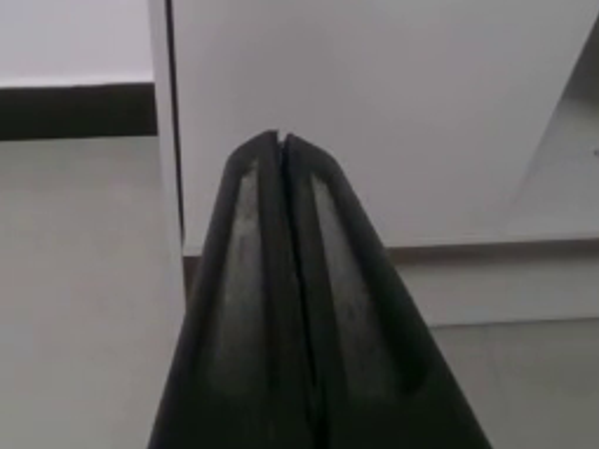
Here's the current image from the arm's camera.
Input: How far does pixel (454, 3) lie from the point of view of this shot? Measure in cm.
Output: 34.1cm, roughly.
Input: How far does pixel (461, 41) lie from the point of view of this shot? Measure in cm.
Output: 35.8cm, roughly.
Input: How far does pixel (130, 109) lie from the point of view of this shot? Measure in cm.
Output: 63.2cm, roughly.
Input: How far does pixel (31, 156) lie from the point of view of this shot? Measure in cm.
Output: 62.6cm, roughly.
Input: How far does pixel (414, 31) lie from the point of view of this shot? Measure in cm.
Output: 35.0cm, roughly.
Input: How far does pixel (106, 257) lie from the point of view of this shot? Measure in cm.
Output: 58.0cm, roughly.
